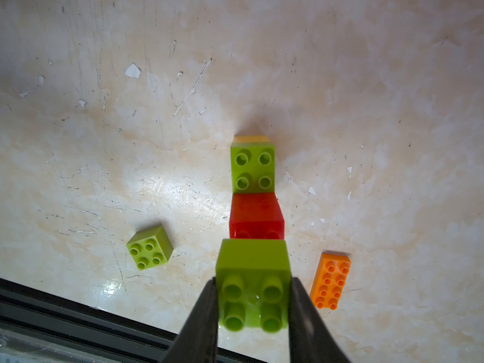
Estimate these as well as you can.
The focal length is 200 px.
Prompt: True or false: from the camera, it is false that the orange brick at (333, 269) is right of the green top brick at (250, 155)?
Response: false

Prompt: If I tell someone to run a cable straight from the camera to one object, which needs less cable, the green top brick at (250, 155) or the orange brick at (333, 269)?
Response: the green top brick

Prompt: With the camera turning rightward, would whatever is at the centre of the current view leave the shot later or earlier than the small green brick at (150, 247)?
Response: later

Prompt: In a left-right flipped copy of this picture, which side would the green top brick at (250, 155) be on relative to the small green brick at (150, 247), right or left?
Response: left

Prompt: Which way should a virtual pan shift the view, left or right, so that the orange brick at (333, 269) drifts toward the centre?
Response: right

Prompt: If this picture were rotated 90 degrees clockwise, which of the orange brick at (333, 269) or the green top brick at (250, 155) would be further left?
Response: the orange brick

